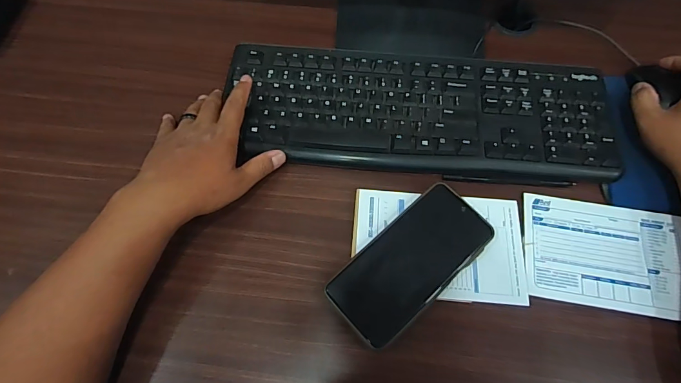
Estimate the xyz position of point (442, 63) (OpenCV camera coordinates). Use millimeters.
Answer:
(120, -152, 454)

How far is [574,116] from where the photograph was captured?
426 mm

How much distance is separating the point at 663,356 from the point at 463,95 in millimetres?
315

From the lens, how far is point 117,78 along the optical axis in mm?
469

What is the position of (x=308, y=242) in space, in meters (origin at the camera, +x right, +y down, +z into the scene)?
(-0.032, 0.051, 0.388)

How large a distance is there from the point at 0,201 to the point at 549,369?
0.560m

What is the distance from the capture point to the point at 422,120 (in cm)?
42.4

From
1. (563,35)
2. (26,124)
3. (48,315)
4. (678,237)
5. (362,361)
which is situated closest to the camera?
(48,315)

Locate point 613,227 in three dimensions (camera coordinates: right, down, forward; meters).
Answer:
(0.281, 0.038, 0.394)

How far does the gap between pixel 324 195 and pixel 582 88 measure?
32.5 cm

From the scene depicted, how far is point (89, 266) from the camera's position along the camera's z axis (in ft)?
0.986

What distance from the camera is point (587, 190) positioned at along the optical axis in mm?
411

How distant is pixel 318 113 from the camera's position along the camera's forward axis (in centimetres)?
42.7

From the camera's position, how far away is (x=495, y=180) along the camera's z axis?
41.1cm

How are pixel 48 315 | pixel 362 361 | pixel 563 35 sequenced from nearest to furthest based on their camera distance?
pixel 48 315 → pixel 362 361 → pixel 563 35

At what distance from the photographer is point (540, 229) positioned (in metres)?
0.390

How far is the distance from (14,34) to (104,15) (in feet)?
0.373

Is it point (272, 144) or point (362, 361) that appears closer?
point (362, 361)

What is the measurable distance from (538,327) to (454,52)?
0.318 m

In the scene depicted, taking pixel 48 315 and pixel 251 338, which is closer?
pixel 48 315

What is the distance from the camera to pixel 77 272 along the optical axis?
0.299 metres

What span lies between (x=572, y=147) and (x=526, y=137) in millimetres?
49

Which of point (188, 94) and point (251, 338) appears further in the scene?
point (188, 94)
